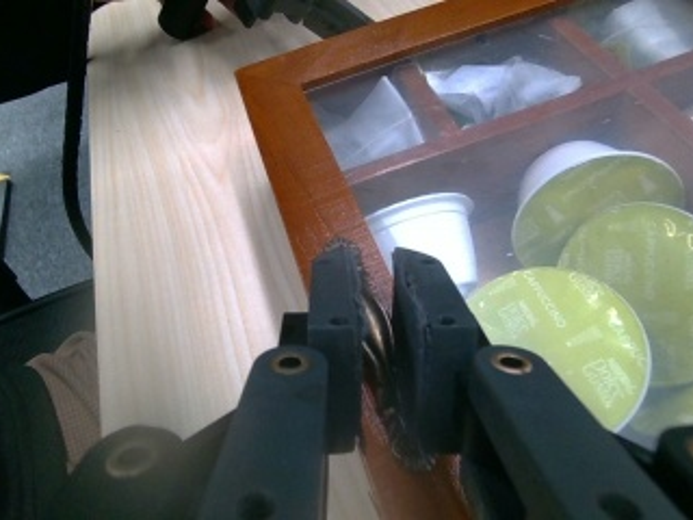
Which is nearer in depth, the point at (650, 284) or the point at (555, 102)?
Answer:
The point at (650, 284).
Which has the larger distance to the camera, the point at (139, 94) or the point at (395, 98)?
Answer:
The point at (139, 94).
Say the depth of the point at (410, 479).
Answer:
0.089 m.
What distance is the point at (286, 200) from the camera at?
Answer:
0.154 m.
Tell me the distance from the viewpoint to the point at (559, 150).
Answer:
0.158 m.
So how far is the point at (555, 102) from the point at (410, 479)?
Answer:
0.139 m.
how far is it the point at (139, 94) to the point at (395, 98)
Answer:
0.205 m.
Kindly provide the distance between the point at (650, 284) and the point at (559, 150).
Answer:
0.052 m.
